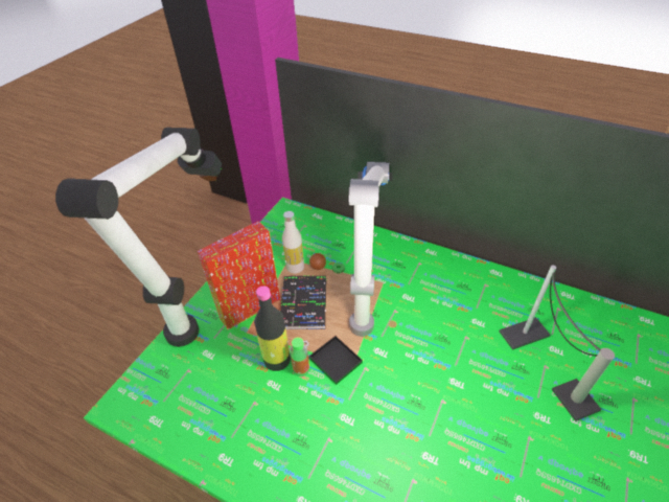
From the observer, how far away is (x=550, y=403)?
1232mm

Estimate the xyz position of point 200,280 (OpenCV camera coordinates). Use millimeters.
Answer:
(-790, 175, 2799)

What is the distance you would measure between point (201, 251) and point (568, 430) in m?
1.03

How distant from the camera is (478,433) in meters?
1.18

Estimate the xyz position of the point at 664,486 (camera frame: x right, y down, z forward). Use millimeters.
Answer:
(751, 537, 1083)

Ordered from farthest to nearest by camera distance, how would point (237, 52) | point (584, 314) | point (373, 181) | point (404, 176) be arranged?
point (237, 52)
point (404, 176)
point (584, 314)
point (373, 181)

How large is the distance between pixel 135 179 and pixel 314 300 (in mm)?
648

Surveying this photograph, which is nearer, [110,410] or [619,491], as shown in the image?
[619,491]

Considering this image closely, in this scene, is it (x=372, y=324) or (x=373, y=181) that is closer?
(x=373, y=181)

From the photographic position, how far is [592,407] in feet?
3.96

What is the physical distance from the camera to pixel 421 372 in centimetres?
130.4

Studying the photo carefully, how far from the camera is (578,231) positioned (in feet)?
4.75

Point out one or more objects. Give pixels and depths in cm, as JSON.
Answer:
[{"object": "book", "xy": [304, 302], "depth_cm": 146.7}, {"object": "tray", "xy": [336, 360], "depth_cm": 133.5}, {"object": "bottle", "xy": [299, 358], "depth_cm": 123.9}, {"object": "box", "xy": [239, 272], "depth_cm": 131.0}]

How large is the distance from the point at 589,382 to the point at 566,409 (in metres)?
0.12

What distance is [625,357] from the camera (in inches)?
52.00

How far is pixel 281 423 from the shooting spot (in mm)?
1214

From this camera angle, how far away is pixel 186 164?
144.2cm

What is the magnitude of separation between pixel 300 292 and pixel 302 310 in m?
0.07
